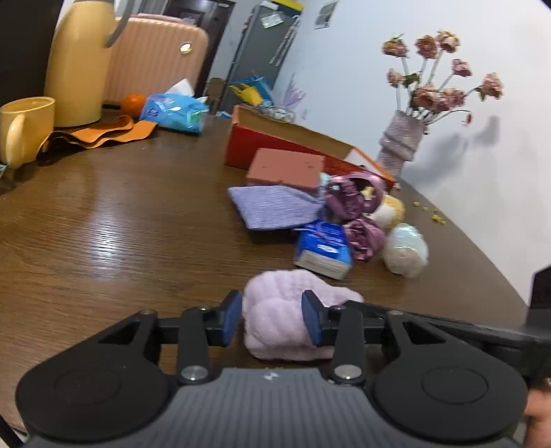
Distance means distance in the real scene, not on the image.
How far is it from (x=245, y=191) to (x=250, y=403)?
0.276 m

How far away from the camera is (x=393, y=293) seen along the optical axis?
28.5 cm

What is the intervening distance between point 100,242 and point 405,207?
666 mm

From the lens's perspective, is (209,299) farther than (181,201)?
No

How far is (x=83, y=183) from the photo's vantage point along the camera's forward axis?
0.802ft

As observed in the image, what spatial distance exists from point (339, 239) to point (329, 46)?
2119mm

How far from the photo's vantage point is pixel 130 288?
170 mm

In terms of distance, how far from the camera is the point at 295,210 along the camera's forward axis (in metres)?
0.293

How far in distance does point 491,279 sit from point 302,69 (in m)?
2.360

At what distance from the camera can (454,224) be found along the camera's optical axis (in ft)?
2.406

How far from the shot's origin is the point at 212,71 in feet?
13.109

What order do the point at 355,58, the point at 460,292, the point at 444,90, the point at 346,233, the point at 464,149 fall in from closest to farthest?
1. the point at 346,233
2. the point at 460,292
3. the point at 444,90
4. the point at 464,149
5. the point at 355,58

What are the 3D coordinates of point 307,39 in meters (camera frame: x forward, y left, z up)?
(2.191, -0.330, 1.894)

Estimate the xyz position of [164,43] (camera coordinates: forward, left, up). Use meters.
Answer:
(0.457, 0.251, 0.416)

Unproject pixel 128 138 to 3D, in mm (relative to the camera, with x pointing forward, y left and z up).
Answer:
(378, 249, 146)

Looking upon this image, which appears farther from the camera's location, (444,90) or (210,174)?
(444,90)

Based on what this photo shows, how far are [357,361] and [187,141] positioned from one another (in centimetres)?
47.7

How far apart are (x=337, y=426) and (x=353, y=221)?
295mm

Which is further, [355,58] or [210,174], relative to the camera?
[355,58]

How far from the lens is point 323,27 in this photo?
1877 millimetres

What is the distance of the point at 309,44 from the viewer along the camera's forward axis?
2127 mm

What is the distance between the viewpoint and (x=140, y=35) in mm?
424

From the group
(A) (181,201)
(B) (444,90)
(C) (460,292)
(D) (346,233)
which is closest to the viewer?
(A) (181,201)
